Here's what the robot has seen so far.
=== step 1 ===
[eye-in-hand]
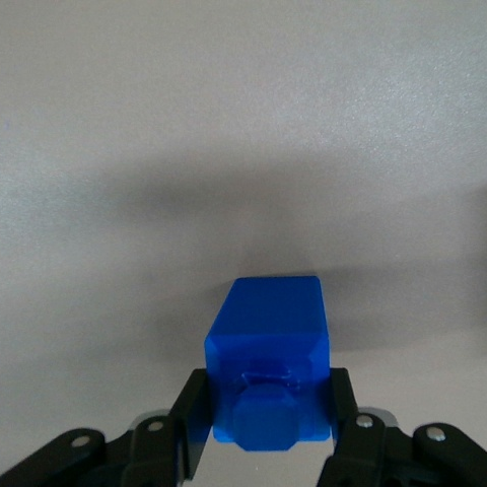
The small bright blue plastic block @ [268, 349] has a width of 4.3 centimeters.
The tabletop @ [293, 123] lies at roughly 18.9 centimeters from the camera.
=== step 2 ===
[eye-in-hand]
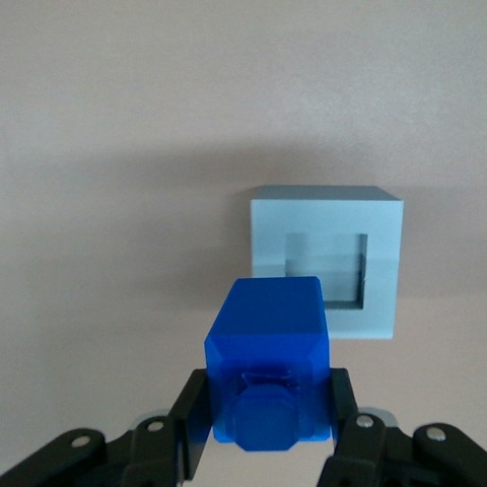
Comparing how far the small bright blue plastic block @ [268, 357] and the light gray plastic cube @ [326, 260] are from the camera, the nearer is the small bright blue plastic block.
